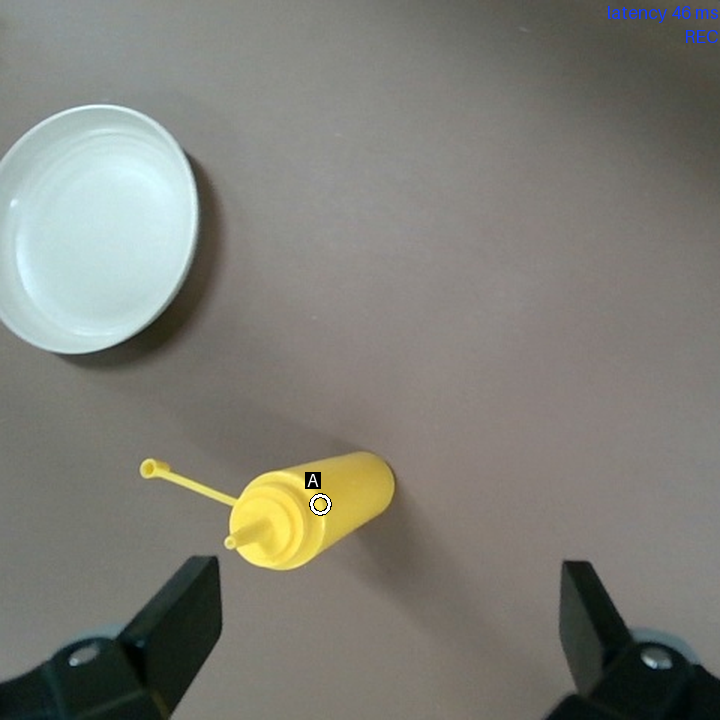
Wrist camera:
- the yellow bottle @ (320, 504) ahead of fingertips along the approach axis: 11.5 cm
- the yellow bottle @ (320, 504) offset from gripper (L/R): Left by 4.3 cm
